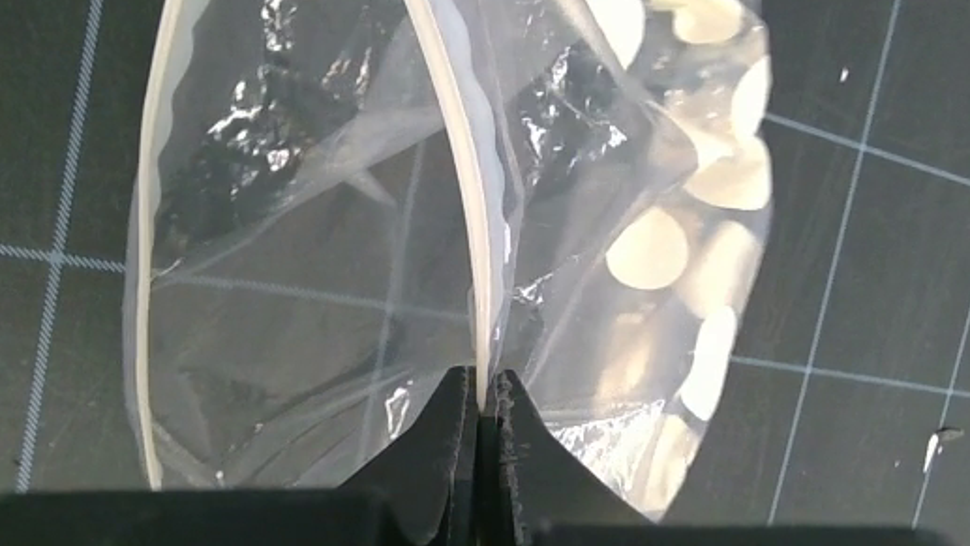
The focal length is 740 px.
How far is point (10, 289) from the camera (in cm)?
22.6
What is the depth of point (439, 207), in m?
0.282
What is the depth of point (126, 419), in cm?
24.4
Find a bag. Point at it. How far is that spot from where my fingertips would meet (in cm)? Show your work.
Where the fingertips would meet: pixel (480, 386), depth ≈ 14.9 cm
Bag: pixel (361, 36), depth ≈ 26.5 cm
Ahead = object depth − fingertip depth = 26.5 − 14.9 = 11.6 cm
Right of the fingertips ≈ -4.5 cm
Down from the fingertips ≈ -11.2 cm
Distance = √(ahead² + right² + down²) = √(11.6² + (-4.5)² + (-11.2)²) = 16.7 cm
